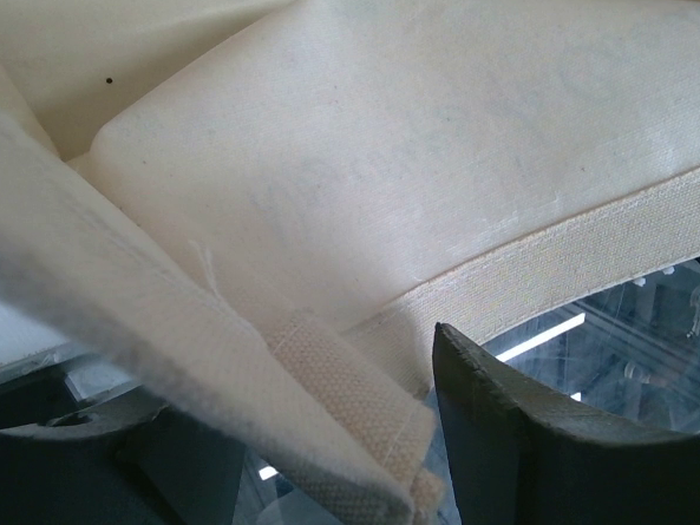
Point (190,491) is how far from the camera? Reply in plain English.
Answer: The camera depth at point (190,491) is 8.0 centimeters.
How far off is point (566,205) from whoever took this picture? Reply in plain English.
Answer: The camera is separated from point (566,205) by 16.0 centimeters.
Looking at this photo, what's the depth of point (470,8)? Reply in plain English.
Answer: Point (470,8) lies at roughly 16.3 centimeters from the camera.
